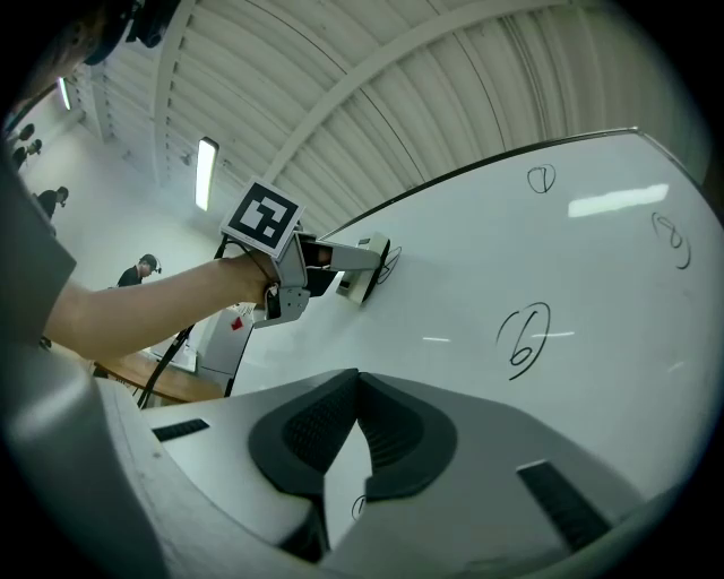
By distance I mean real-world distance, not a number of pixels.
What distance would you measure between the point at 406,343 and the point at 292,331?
0.952 ft

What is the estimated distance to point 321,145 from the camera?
1.207 m

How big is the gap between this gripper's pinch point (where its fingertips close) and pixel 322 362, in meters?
0.179

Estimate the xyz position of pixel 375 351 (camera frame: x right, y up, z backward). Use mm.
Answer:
(16, -80, -209)

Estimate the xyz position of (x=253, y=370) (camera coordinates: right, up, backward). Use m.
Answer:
(-0.327, -0.249, -0.438)

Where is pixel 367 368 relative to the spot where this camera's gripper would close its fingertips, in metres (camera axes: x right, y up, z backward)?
(0.013, -0.048, -0.098)

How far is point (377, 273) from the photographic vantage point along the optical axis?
0.243 meters

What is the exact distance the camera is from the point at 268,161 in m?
1.363

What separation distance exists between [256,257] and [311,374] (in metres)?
0.207

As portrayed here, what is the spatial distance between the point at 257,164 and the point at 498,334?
222.7cm

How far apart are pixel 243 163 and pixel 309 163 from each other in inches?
31.46

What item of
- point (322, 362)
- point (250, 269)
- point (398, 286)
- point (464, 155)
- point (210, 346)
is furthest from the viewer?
point (210, 346)

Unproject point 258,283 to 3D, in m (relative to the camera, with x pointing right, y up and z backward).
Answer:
(-0.120, 0.006, -0.180)

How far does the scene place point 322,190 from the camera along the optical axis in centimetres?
165.3

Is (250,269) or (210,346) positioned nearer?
(250,269)

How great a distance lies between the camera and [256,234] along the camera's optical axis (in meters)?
0.142

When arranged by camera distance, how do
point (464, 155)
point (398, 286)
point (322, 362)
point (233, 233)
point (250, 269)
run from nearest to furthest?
1. point (233, 233)
2. point (250, 269)
3. point (398, 286)
4. point (322, 362)
5. point (464, 155)

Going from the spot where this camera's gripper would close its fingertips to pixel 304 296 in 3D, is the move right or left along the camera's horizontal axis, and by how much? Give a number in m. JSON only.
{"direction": "left", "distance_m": 0.062}

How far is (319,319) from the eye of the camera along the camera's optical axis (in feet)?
1.070

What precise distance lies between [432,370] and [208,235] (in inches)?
136.11

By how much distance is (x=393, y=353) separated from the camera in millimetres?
191

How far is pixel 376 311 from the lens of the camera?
0.240 meters

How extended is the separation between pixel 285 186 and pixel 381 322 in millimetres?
2060

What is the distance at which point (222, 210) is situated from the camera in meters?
2.112

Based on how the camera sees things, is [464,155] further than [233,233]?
Yes

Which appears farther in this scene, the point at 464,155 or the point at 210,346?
the point at 210,346

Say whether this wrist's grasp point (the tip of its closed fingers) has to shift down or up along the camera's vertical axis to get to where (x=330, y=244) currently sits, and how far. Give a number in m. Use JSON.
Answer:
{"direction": "up", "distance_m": 0.101}
